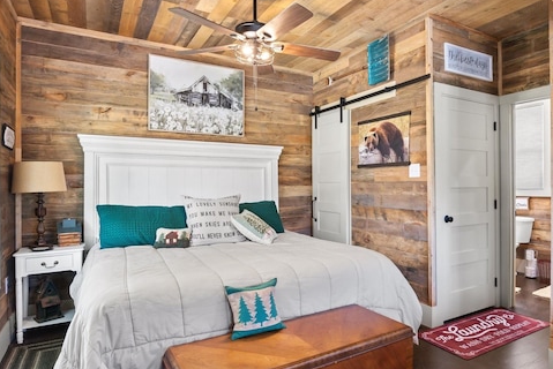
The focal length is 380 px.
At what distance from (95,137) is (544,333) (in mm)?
4195

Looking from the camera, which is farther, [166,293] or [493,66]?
[493,66]

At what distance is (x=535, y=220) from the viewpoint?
474cm

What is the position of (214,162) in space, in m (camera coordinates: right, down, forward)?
(-0.65, -0.24, 4.13)

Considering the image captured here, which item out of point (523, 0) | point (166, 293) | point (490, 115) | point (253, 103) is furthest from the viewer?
point (253, 103)

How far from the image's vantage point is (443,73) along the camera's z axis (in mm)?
3159

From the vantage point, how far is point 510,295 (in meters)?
3.46

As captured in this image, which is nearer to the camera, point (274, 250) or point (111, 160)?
point (274, 250)

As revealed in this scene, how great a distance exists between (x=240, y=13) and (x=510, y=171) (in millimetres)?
2862

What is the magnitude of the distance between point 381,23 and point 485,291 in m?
2.68

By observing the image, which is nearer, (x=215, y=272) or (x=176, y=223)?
(x=215, y=272)

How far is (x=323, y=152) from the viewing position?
4536 mm

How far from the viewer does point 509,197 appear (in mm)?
3453

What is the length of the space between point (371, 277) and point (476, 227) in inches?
62.7

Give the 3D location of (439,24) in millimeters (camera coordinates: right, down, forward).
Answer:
(1398, -1369, 3150)

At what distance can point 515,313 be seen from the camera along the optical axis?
332 centimetres

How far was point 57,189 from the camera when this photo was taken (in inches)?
125

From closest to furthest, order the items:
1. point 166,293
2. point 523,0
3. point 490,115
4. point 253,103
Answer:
point 166,293 → point 523,0 → point 490,115 → point 253,103

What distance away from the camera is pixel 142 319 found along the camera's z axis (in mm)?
1786

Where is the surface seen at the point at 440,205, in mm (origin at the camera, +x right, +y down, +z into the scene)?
(1409, 184, 3124)

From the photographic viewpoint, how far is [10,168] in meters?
3.23

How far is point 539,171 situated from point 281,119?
11.7 ft

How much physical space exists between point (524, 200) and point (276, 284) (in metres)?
4.48
